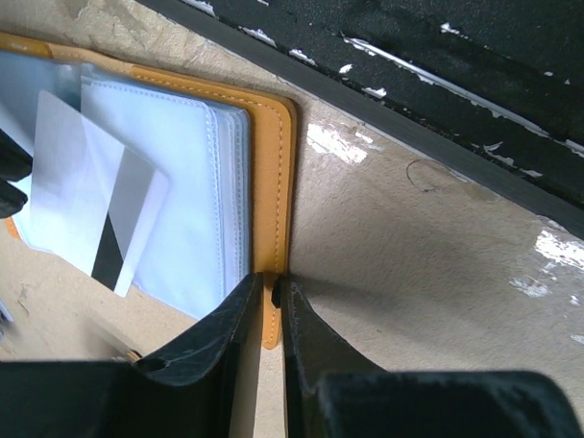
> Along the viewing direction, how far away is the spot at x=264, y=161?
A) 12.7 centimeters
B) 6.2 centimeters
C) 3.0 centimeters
A
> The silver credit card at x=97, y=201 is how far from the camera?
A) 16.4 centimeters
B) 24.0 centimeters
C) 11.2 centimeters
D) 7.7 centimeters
A
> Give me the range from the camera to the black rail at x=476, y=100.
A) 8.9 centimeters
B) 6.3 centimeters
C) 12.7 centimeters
A
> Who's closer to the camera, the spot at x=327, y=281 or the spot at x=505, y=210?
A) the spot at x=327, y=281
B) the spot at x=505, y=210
B
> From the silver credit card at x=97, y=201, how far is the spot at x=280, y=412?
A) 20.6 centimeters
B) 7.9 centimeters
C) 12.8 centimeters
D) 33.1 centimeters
C
